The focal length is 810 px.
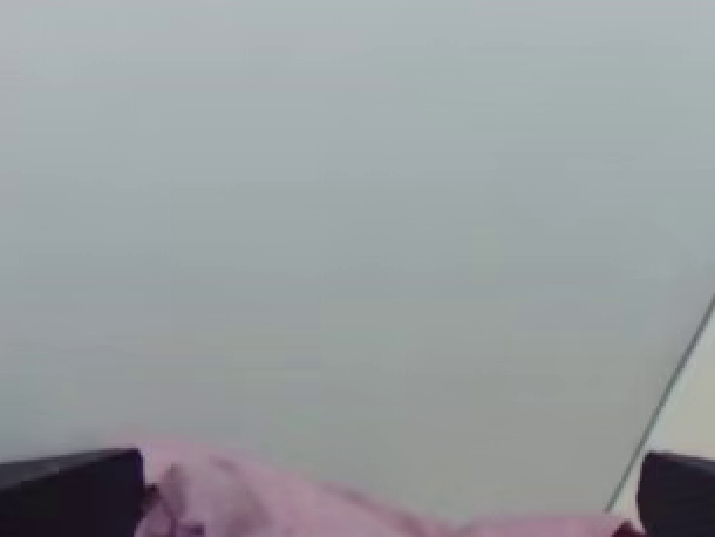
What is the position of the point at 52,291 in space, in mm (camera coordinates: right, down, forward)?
(-203, 16, 510)

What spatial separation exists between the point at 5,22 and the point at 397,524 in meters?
0.36

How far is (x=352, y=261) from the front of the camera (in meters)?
0.58

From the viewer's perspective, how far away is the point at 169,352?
553mm

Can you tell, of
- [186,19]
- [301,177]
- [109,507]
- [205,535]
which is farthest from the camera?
[301,177]

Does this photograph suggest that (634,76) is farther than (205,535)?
Yes

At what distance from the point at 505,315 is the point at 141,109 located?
32.5 cm

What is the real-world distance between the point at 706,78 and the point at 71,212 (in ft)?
1.69

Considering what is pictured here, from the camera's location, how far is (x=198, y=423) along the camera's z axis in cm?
57.7

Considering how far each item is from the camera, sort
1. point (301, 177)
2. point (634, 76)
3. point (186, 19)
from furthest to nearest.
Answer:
1. point (634, 76)
2. point (301, 177)
3. point (186, 19)

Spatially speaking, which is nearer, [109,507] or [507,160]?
[109,507]

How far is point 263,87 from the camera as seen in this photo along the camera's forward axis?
1.684 feet

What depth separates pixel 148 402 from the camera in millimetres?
559

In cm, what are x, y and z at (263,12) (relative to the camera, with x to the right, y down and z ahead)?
(-6.1, -16.3, 49.5)

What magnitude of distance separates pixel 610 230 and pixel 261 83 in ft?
1.04

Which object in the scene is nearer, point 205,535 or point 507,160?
point 205,535

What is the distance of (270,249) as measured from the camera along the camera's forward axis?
21.79 inches

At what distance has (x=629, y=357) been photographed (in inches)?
27.66

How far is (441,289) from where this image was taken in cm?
61.1

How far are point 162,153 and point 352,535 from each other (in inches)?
11.81

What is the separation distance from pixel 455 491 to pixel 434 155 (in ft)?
0.98

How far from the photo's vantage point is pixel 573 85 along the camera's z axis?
1.934ft

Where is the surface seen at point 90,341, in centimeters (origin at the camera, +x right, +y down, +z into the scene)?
(-18.3, 5.0, 53.0)
